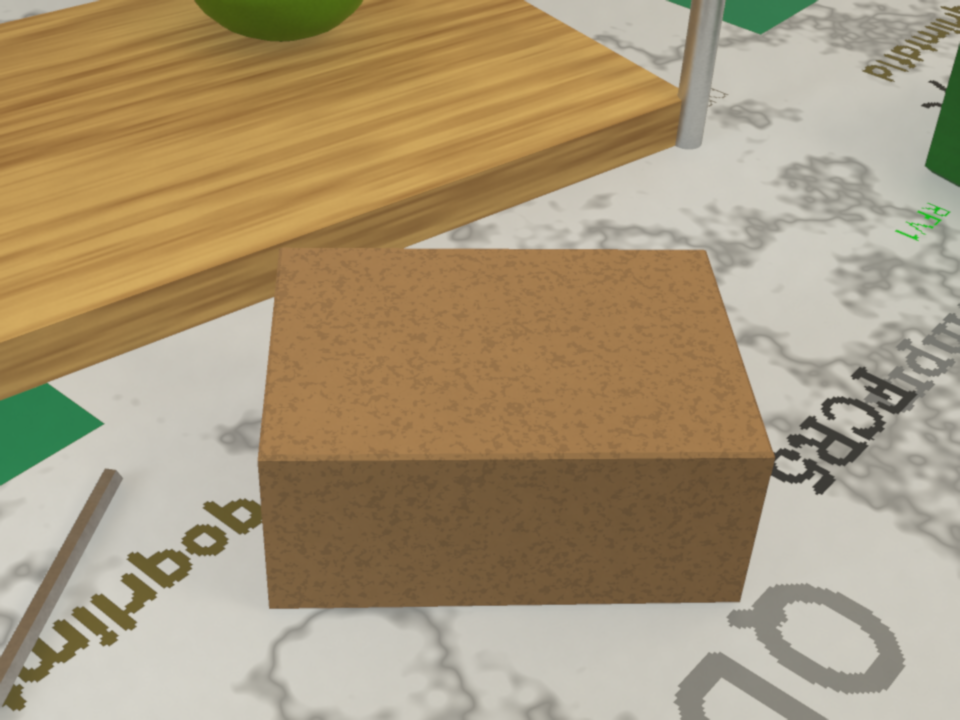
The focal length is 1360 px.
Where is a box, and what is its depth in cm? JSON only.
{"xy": [506, 430], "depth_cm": 25.4}
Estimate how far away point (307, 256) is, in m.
0.30
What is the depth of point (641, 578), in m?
0.27
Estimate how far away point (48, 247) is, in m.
0.34
